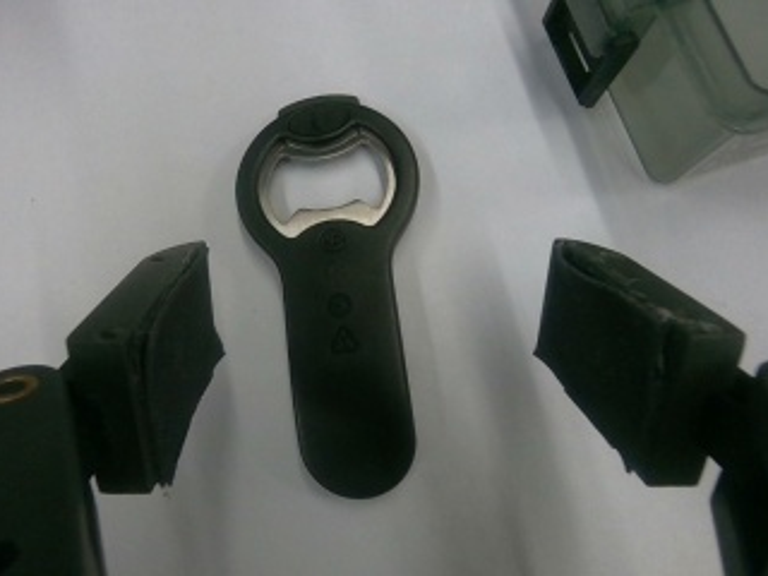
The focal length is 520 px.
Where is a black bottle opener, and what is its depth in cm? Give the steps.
Location: (327, 246)
Opposite edges: (326, 97), (326, 488)
Apparent span = 488 - 97 = 391 px
True span ≈ 9.5 cm
Distance = focal length · true span / apparent span = 520 · 9.5 / 391 = 12.6 cm
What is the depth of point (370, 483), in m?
0.11
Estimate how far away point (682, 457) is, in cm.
7.2
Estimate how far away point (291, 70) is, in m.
0.14
